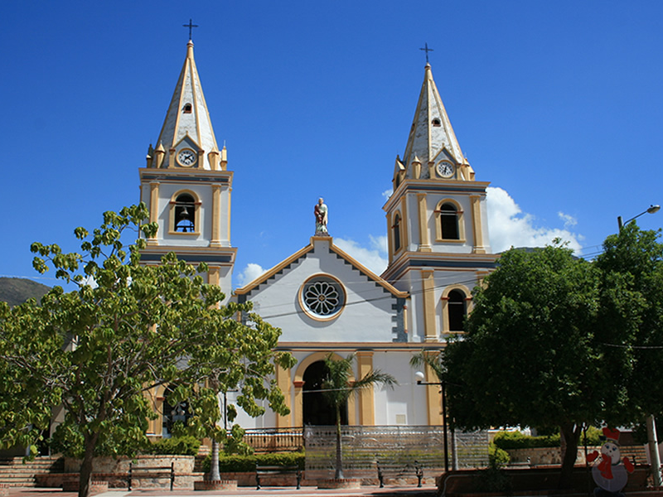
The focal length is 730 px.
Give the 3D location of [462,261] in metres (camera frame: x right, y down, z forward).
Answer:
(6.65, 0.65, 37.36)

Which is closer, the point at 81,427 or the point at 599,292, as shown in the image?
the point at 81,427

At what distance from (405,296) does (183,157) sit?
13.3 metres

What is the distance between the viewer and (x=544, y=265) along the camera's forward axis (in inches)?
810

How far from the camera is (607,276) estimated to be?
64.4 ft

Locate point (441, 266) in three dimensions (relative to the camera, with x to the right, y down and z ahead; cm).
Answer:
(557, 90, 3718)

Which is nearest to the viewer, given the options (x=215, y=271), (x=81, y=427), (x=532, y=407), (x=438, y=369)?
(x=81, y=427)

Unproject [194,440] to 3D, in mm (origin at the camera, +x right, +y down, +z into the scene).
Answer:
(-5412, 7571, 29006)

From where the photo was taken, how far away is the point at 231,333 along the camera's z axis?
16297mm

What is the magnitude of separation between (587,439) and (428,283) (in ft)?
33.9

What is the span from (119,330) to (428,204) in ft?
84.4

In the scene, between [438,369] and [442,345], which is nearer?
[438,369]

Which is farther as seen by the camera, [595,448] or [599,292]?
[595,448]

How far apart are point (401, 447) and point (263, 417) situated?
26.3 feet

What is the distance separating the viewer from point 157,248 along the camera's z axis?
3534cm

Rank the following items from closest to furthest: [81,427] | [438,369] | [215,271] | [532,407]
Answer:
1. [81,427]
2. [532,407]
3. [438,369]
4. [215,271]

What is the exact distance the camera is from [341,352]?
34935 mm

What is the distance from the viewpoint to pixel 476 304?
22268 mm

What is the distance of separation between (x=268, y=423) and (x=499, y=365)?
652 inches

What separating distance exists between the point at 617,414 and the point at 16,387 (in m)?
13.9

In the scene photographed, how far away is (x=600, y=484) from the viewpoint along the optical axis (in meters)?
14.8

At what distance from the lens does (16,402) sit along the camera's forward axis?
14339 mm

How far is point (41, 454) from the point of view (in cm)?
3182
